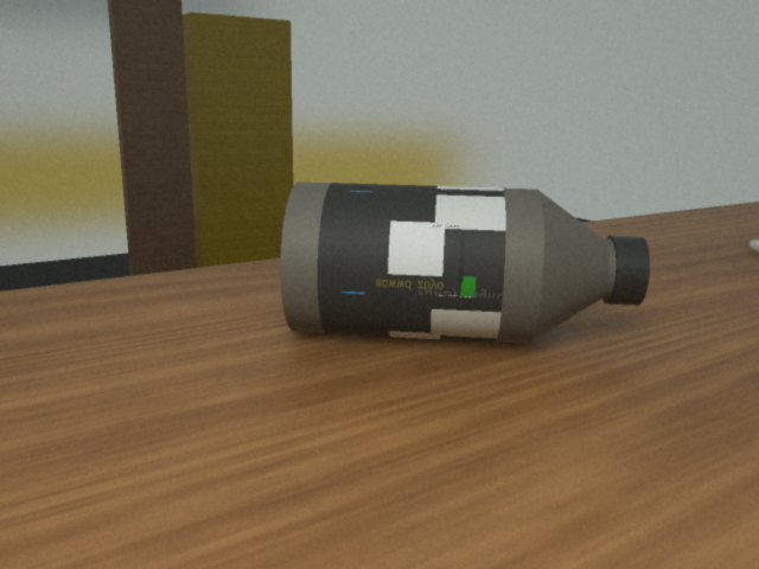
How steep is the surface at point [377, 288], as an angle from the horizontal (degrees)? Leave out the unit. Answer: 84
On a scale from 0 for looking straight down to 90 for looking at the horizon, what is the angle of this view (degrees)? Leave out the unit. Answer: 75
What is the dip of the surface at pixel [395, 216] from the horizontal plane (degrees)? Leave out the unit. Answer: 44
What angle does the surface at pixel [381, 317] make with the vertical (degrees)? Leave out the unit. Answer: 31
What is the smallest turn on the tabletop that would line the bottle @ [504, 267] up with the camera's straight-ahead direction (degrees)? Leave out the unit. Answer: 85
